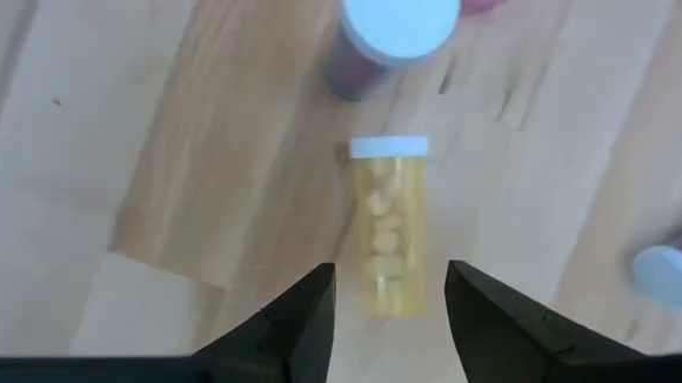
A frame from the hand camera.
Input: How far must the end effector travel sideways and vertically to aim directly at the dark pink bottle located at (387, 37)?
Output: left 0.2 inches / up 2.5 inches
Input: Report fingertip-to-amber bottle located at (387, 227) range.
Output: about 1.3 inches
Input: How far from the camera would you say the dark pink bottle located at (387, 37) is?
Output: about 3.2 inches
